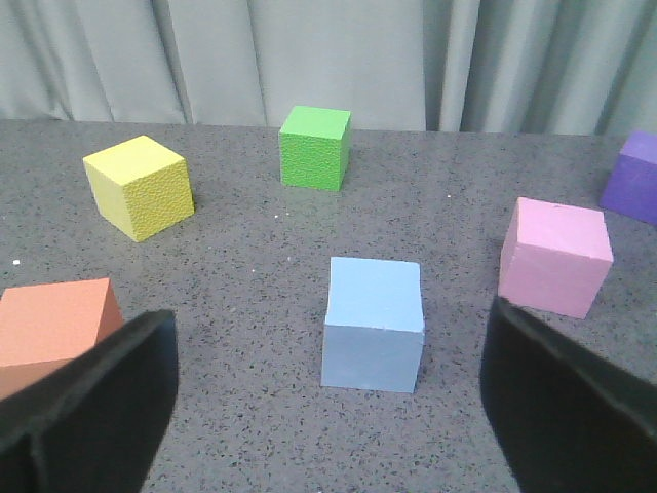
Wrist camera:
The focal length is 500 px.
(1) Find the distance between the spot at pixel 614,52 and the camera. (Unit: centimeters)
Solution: 57.2 cm
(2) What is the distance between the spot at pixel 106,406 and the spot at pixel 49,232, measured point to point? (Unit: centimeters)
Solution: 42.6 cm
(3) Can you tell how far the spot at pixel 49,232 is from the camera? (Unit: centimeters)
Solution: 44.6 cm
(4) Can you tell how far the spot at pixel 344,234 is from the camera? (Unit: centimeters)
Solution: 45.4 cm
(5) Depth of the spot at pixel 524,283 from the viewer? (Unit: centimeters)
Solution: 37.7 cm
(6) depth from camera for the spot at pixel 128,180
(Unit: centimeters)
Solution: 40.7 cm
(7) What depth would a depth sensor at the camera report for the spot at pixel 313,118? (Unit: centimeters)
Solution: 50.4 cm
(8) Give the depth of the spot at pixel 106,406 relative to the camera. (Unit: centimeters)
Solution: 7.7 cm
